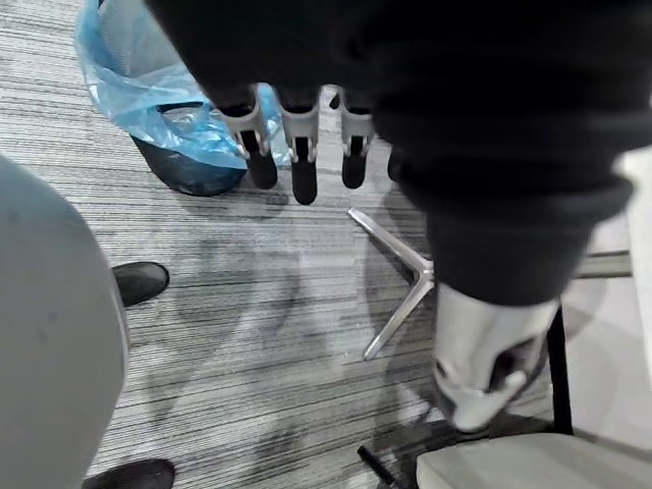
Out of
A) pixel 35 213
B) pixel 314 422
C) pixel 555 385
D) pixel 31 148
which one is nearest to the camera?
pixel 35 213

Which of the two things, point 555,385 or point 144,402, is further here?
point 555,385

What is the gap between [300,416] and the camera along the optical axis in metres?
0.611

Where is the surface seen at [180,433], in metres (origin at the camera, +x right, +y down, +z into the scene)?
(-0.265, 0.310, 0.526)

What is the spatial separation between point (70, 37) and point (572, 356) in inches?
50.07

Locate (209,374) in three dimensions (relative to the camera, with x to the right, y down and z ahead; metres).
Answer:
(-0.227, 0.220, 0.552)

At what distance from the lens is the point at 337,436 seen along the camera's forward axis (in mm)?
637

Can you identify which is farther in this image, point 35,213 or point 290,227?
point 290,227

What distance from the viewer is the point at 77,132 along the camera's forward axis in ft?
1.648

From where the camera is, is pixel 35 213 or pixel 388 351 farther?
pixel 388 351

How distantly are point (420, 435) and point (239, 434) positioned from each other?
1.340 ft

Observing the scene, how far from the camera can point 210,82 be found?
0.247ft

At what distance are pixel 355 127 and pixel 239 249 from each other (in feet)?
1.608

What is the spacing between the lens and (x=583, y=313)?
779 mm

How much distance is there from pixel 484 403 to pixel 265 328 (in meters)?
0.561

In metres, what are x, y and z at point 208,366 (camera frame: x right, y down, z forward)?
(-0.229, 0.205, 0.552)

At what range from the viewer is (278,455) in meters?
0.589

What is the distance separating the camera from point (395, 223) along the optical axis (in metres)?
0.744

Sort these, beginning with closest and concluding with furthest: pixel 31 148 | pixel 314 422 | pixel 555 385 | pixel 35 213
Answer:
1. pixel 35 213
2. pixel 31 148
3. pixel 314 422
4. pixel 555 385

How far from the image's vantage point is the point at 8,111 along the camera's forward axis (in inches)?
18.39

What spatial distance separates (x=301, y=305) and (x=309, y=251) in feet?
0.372

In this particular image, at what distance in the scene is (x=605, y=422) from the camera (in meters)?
0.728

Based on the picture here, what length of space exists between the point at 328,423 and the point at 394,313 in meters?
0.268
